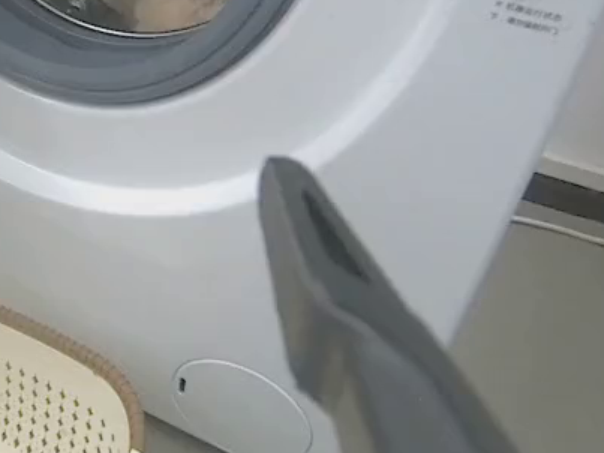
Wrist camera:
Q1. Is the spot at [240, 116] in excess of 59 cm from the lens? (yes/no)
A1. no

Q2. Does the spot at [141, 155] lie beyond 65 cm of the camera? (yes/no)
A2. no

Q3. how far the spot at [141, 155] from the spot at [354, 308]
[cm]
A3. Approximately 43.2 cm.

Q4. What's the range from the camera to the spot at [442, 33] in cm?
A4. Roughly 38.0 cm from the viewpoint.

Q5. Can you tell how far the spot at [396, 347] is from the camera in cm?
A5. Its depth is about 8.5 cm.

Q6. I'm trying to tell which is farther from the camera, the spot at [228, 203] or the spot at [354, 308].
A6. The spot at [228, 203], I'd say.

Q7. What's the depth of the spot at [543, 387] in this frame in cm?
A7. 82.9 cm from the camera.

